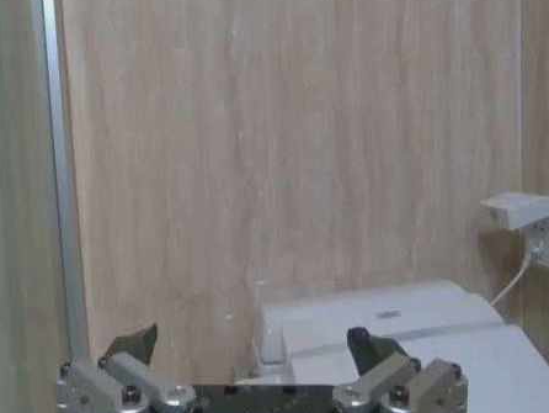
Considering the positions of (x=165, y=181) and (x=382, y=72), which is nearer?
(x=165, y=181)

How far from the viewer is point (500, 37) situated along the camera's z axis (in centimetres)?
100.9

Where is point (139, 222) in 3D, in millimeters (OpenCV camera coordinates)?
(-299, 27, 858)

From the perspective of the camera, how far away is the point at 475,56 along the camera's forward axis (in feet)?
3.27

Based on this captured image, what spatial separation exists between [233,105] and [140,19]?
0.24 metres

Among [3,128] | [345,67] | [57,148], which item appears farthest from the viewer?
[345,67]

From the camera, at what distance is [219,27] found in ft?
2.87

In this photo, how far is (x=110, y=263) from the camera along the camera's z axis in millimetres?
848

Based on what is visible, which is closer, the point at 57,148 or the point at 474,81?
the point at 57,148

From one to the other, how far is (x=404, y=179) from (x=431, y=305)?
0.951ft

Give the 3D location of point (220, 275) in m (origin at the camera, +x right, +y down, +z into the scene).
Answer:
(-0.124, 0.117, 0.897)

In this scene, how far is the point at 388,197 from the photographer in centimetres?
96.8

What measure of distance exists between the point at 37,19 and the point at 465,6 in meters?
0.96

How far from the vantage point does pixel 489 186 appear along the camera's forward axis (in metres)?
1.02

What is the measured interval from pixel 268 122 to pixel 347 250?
0.29 metres

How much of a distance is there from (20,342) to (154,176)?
1.159 ft

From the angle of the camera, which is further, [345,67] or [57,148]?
[345,67]

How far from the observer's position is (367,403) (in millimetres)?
140

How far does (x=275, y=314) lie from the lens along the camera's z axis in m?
0.76

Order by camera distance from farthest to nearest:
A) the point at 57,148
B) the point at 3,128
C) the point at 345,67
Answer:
the point at 345,67 → the point at 57,148 → the point at 3,128

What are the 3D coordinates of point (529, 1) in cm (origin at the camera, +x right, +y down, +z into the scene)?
(58.5, -35.4, 97.9)

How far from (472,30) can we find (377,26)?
237mm

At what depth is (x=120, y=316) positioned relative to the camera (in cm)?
85.6
